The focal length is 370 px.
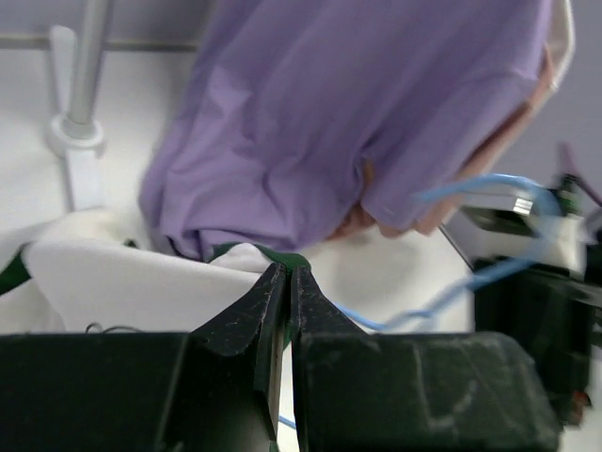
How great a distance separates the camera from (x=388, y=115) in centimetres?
44.2

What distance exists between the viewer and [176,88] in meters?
0.578

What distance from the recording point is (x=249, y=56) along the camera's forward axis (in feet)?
1.551

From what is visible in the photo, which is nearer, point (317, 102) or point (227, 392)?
point (227, 392)

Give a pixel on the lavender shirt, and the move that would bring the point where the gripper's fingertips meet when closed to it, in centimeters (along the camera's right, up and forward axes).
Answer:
[357, 113], offset (7.3, 16.2, 30.7)

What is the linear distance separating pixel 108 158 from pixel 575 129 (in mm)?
696

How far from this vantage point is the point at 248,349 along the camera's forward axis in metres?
0.065

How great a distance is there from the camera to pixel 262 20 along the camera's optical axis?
1.469 ft

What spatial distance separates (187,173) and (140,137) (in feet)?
0.363

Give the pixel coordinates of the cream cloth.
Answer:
(113, 282)

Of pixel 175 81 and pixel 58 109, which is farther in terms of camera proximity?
pixel 175 81

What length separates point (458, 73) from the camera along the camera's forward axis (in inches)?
14.69

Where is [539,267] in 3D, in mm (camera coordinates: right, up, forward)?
(147, -23, 228)

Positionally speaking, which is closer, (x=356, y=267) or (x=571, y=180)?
(x=571, y=180)

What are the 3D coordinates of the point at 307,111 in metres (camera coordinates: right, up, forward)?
(0.004, 0.152, 0.468)

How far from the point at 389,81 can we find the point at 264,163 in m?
0.195

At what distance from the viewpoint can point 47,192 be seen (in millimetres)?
393

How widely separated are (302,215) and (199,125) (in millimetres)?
178

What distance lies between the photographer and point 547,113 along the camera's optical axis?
0.604 metres
